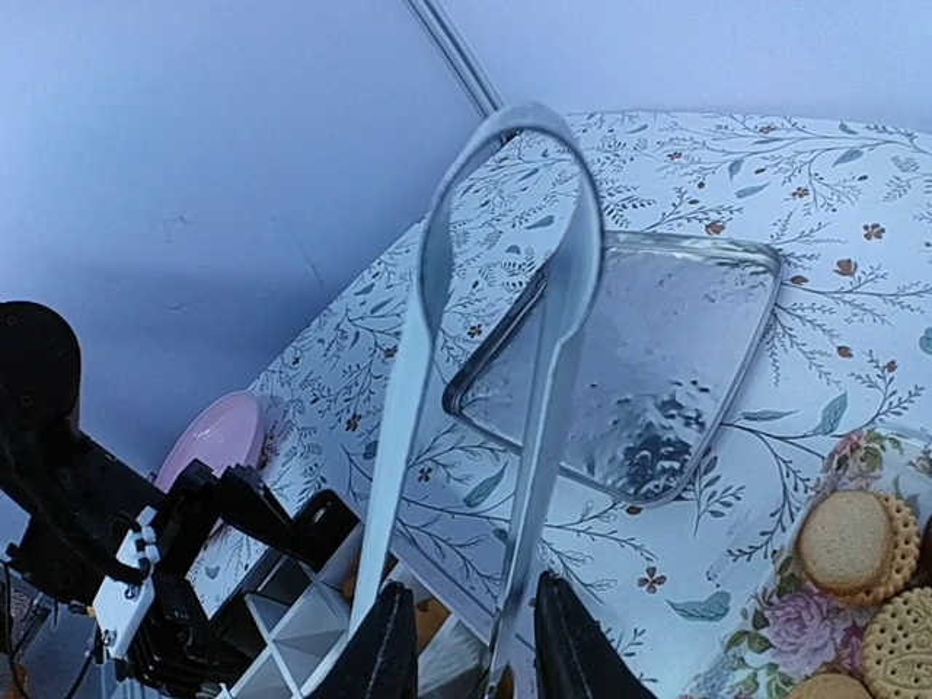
Input: Suppose the image is cut in two down the middle and only the left piece is saved. Is the part of the metal tray at 674,328 in the saved piece?
a. no
b. yes
Output: a. no
Input: If only the left half of the picture were kept, would the part of the floral tray at 794,634 be cropped out?
a. yes
b. no
Output: a. yes
